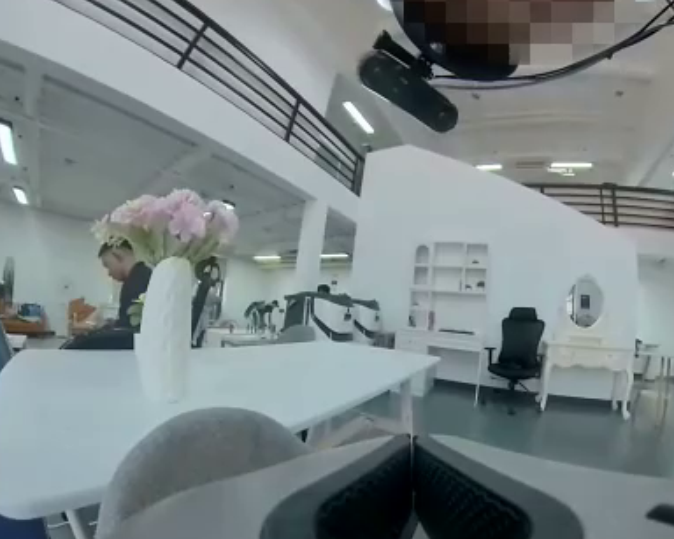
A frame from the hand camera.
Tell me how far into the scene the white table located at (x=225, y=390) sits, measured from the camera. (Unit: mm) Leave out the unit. 412
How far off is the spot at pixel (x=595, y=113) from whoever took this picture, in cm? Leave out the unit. 370.7
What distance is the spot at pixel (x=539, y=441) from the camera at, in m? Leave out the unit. 1.332
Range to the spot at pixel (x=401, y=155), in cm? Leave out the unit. 389.4
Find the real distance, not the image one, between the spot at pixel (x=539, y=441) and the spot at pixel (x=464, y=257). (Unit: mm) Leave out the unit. 2164
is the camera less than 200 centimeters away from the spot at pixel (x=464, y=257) No.
